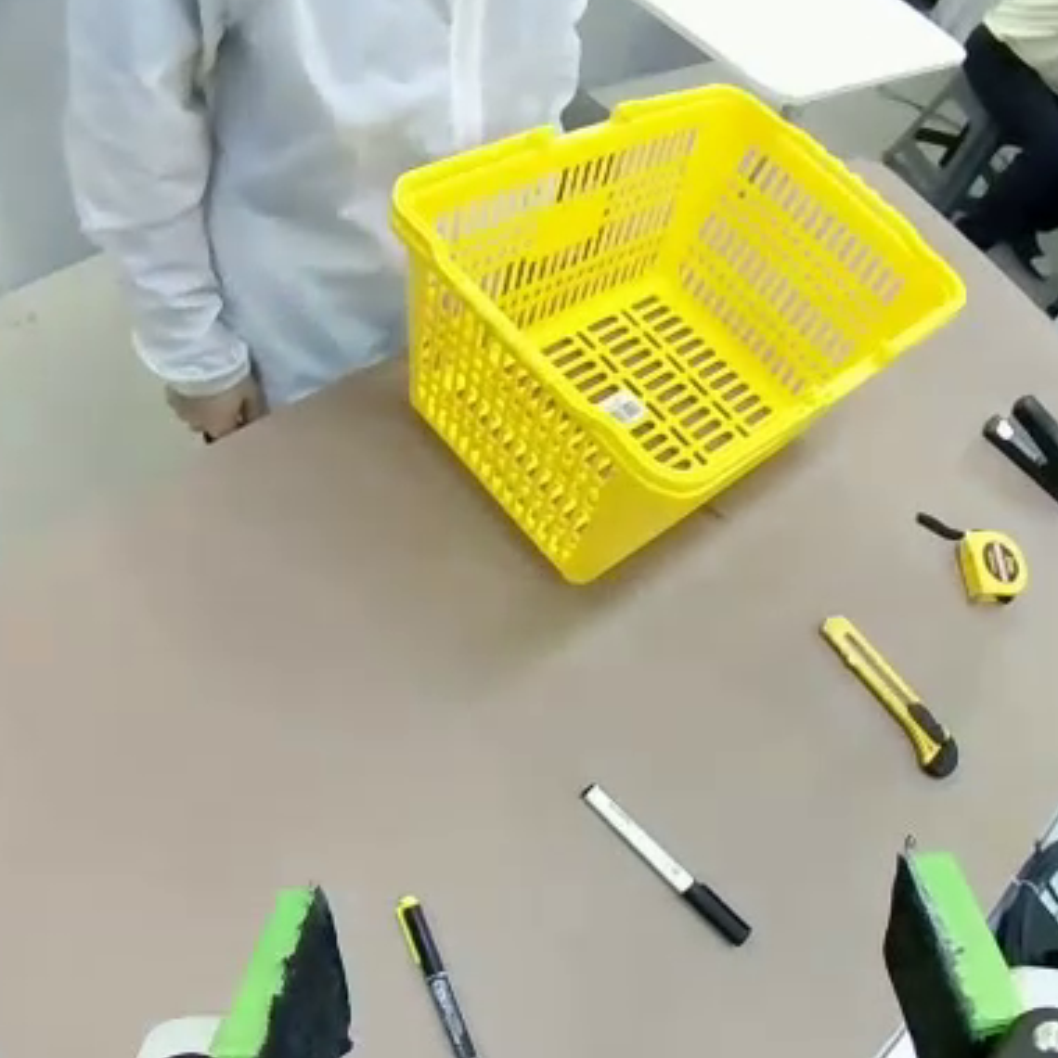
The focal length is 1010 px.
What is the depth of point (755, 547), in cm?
74.3
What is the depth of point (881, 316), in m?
0.714
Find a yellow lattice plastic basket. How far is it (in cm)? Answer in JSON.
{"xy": [650, 288], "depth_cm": 83.0}
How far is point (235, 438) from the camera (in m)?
0.667
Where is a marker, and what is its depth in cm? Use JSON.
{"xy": [689, 886], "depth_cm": 59.7}
